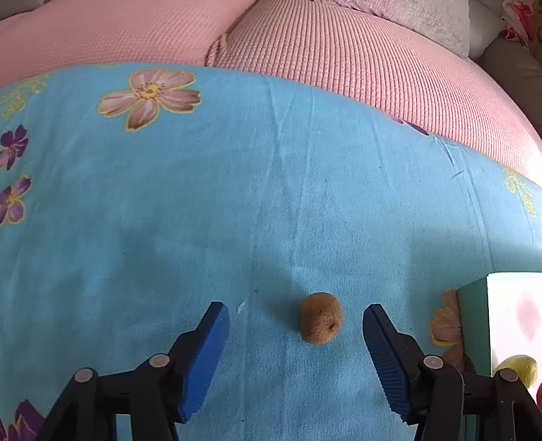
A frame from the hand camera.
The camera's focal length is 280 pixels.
Of the brown fruit at pixel (320, 317) and the spot at (270, 103), the lower depth value goes to the brown fruit at pixel (320, 317).
The distance from the camera to the spot at (256, 305) is 14 cm.
From where the picture was taken, the spot at (398, 19) is about 44 cm away.
Depth-wise, the spot at (495, 144) exceeds the spot at (359, 332) by 17 cm.
From the lens, the spot at (140, 270) is about 14 cm away.
The camera is separated from the spot at (451, 383) by 5 cm.
